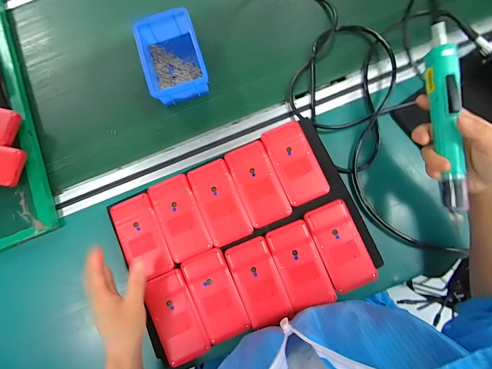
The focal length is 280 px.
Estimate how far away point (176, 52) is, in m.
0.46
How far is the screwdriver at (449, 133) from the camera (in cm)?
34.4
